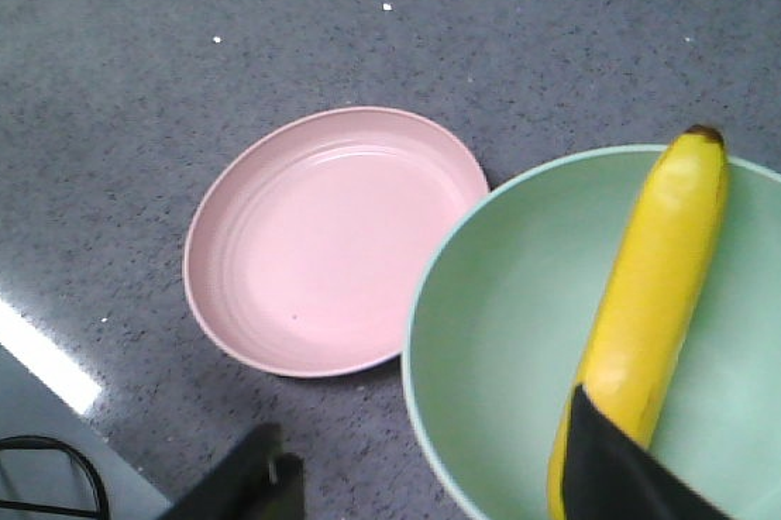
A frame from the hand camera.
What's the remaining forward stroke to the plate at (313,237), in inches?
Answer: 13.3in.
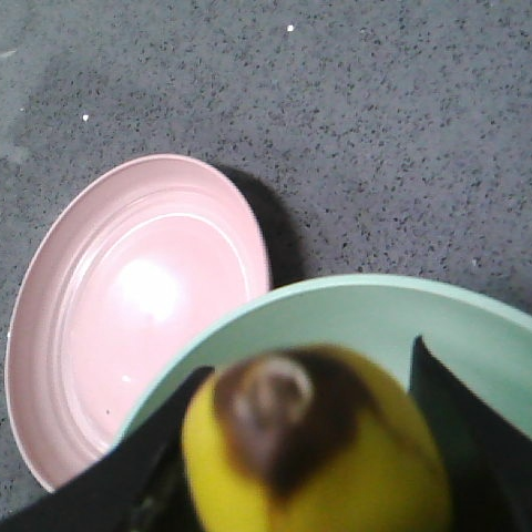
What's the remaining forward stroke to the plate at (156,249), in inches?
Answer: 8.7in.
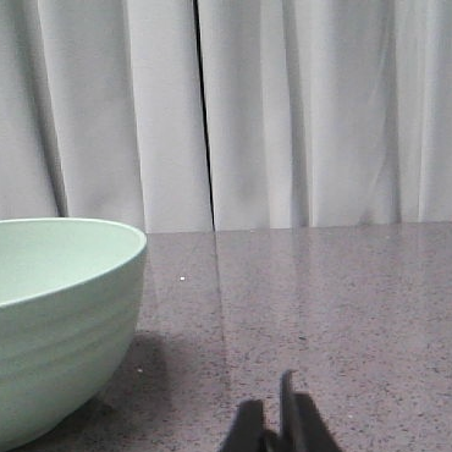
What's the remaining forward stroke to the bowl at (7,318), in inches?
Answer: 5.2in.
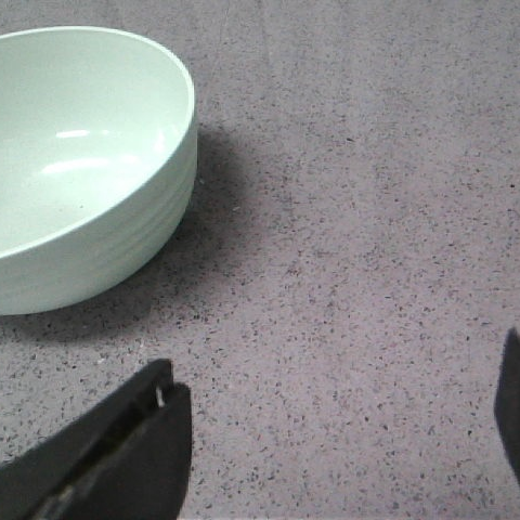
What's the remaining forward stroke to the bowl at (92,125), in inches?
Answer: 11.2in.
